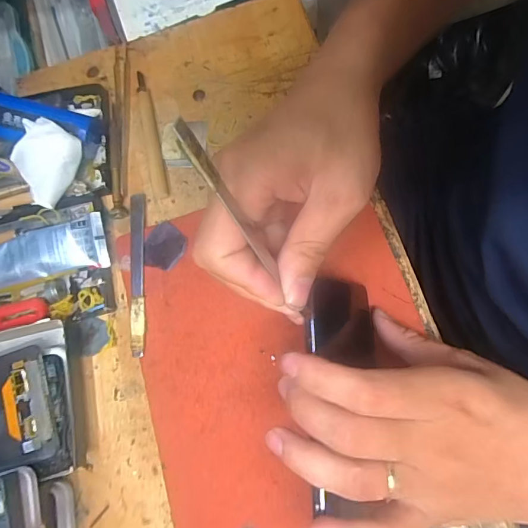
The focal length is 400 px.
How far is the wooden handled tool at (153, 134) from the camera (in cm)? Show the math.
Edge pixels: (137, 71), (162, 199)
True span across the line of sight ≈ 11.3 cm
Span in the image = √((162 - 137)² + (199 - 71)²) = 130 px
Depth = focal length · true span / span in the image = 400 · 11.3 / 130 = 34.8 cm
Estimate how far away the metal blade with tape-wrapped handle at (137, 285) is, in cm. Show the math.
Edge pixels: (138, 193), (137, 357)
True span across the line of sight ≈ 12.8 cm
Span in the image = √((138 - 137)² + (357 - 193)²) = 164 px
Depth = focal length · true span / span in the image = 400 · 12.8 / 164 = 31.2 cm
